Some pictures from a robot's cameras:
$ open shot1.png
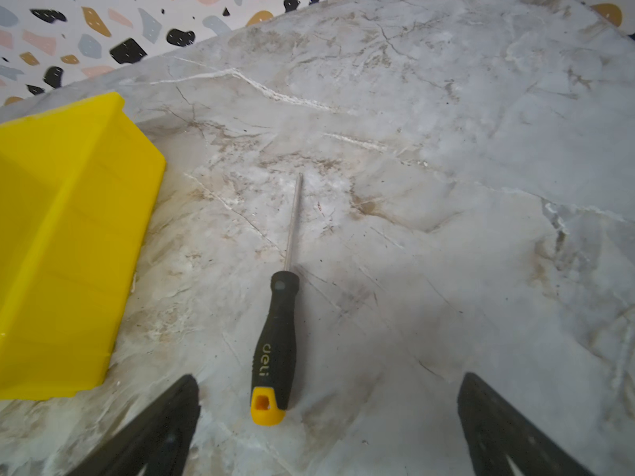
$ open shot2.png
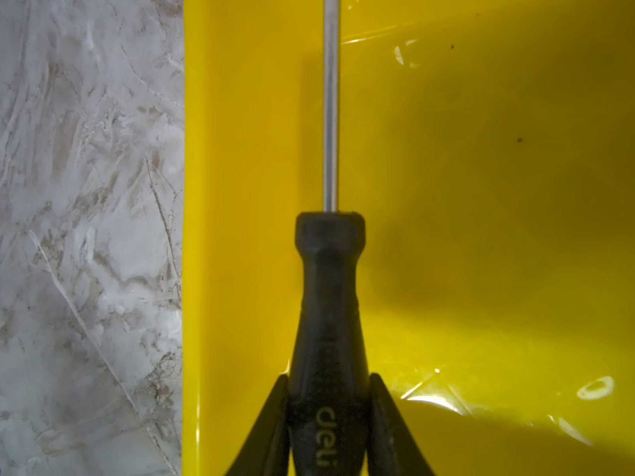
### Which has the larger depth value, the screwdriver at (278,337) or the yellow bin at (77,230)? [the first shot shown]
yellow bin

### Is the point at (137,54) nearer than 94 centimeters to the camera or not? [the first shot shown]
Yep.

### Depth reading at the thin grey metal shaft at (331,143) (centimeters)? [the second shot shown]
8

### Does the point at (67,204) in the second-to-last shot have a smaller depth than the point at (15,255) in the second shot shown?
Yep.

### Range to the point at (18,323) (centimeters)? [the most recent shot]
30

